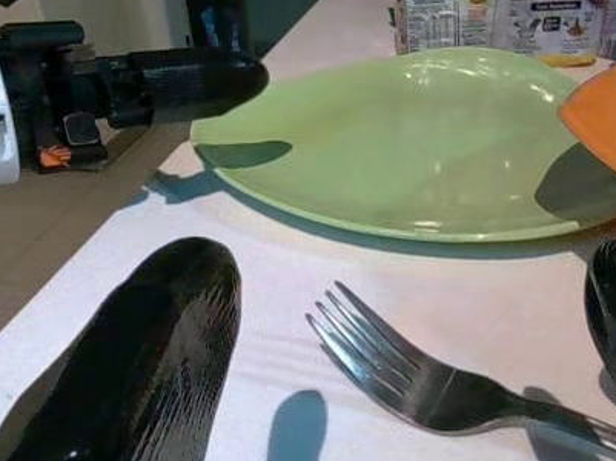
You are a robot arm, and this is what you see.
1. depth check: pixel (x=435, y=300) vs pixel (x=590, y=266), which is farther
The more distant is pixel (x=435, y=300).
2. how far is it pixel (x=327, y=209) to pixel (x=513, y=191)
I get 8.4 centimetres.
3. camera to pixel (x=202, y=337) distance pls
It's roughly 8.7 centimetres from the lens.
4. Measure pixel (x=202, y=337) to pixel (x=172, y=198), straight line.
My estimate is 21.4 centimetres.
